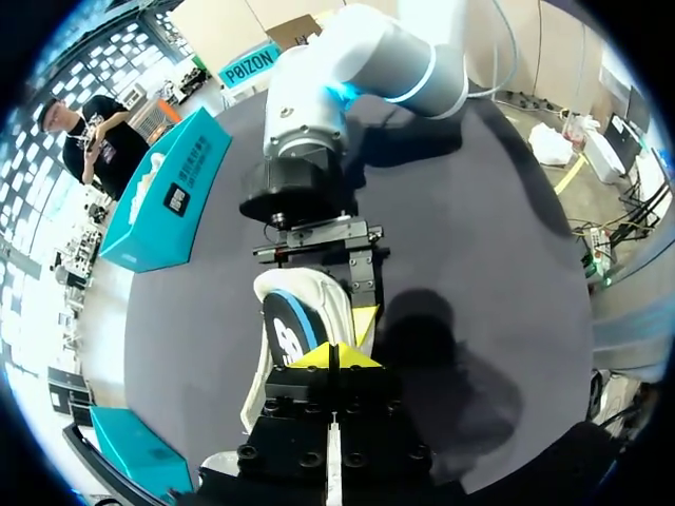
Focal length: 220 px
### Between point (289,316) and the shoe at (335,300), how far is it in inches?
I get 1.7 inches.

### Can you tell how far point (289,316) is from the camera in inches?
Maybe 5.4 inches.

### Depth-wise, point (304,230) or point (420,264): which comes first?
It's point (304,230).

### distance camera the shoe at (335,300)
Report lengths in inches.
About 6.6 inches.

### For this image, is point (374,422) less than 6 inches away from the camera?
Yes

